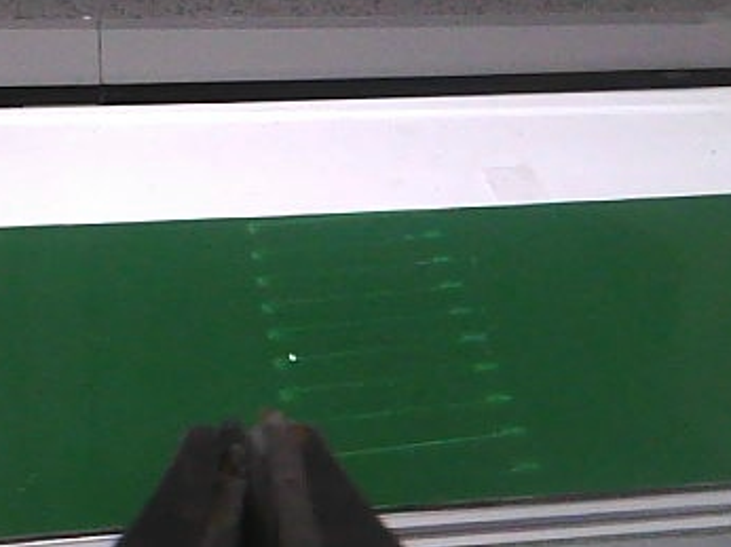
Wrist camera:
(1) Say the depth of point (148, 68).
1: 167 mm
2: 1126 mm
3: 596 mm
4: 316 mm
Solution: 3: 596 mm
(2) Say the depth of point (201, 112).
1: 1913 mm
2: 1075 mm
3: 604 mm
Solution: 3: 604 mm
(3) Say the depth of point (64, 296).
1: 133 mm
2: 225 mm
3: 380 mm
Solution: 3: 380 mm
(4) Say the depth of point (408, 49).
1: 1256 mm
2: 2528 mm
3: 624 mm
Solution: 3: 624 mm
(5) Say the depth of point (106, 108).
1: 1609 mm
2: 979 mm
3: 596 mm
4: 362 mm
Solution: 3: 596 mm
